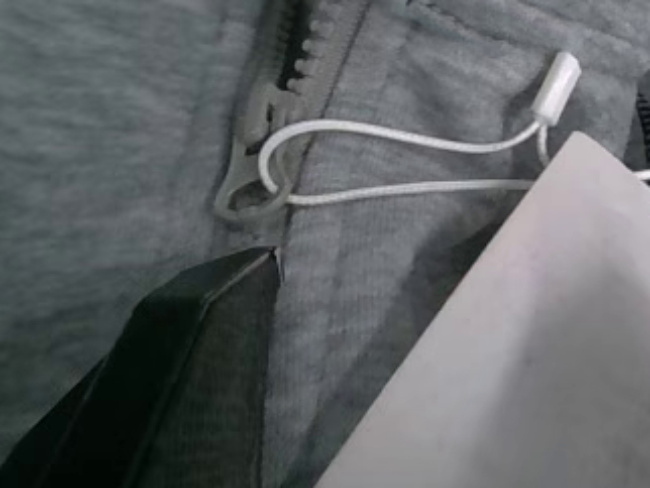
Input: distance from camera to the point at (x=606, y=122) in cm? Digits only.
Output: 12.3
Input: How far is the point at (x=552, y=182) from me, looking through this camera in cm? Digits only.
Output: 10.7
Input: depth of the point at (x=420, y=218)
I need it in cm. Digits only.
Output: 10.8
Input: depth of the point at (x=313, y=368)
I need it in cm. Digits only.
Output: 9.8
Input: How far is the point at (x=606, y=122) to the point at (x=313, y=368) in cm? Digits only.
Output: 6.3
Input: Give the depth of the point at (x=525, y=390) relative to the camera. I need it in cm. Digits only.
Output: 9.7
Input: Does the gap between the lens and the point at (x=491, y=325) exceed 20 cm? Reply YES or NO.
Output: NO
